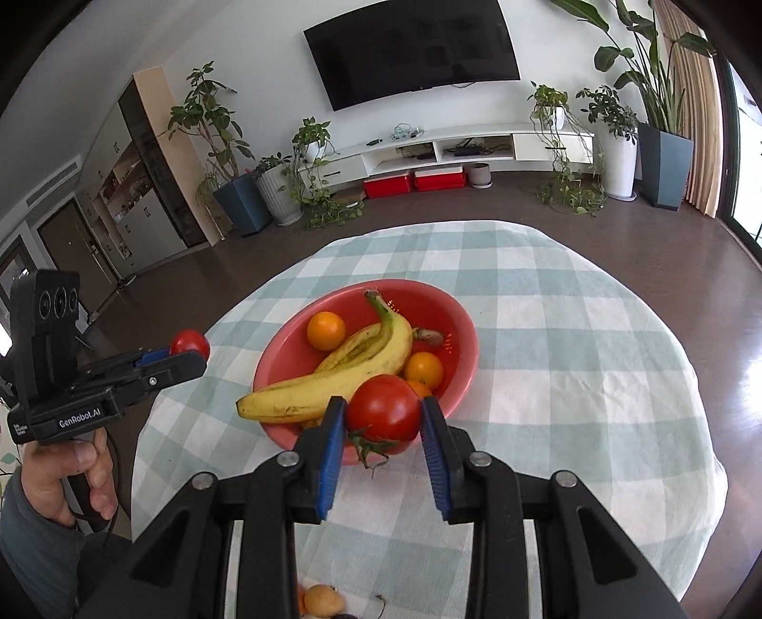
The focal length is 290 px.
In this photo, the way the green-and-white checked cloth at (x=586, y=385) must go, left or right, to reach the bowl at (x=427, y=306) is left.
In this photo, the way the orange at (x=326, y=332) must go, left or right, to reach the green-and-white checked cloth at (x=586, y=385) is right.
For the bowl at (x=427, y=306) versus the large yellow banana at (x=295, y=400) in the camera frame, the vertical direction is up.
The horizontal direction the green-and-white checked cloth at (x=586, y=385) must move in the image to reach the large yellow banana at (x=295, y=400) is left.
